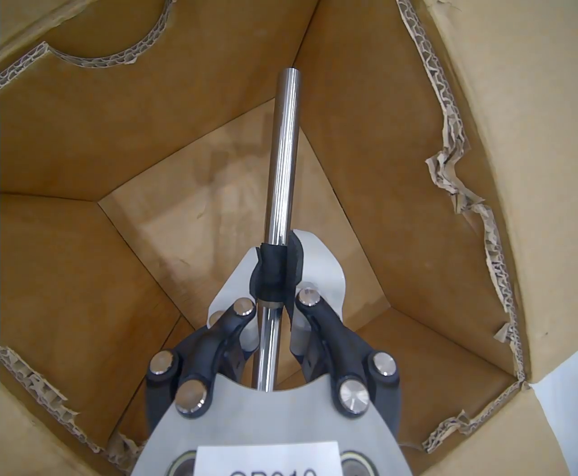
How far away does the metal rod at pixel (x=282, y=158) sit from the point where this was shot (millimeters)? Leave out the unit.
119
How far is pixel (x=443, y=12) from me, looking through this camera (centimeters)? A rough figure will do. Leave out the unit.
10
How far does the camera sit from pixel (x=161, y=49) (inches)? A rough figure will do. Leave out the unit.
4
